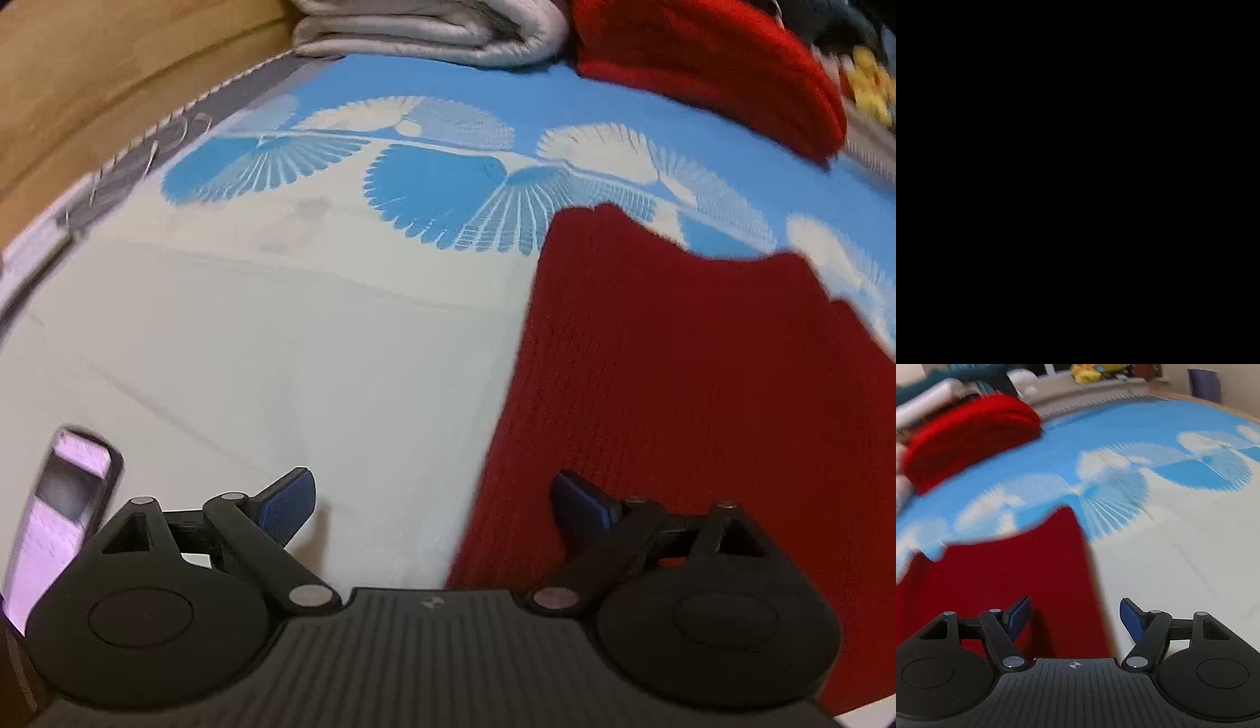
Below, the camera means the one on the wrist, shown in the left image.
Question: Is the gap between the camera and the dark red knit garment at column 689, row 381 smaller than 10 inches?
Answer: Yes.

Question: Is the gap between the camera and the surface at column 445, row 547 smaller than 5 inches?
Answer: No.

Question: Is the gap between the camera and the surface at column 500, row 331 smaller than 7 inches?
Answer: No.

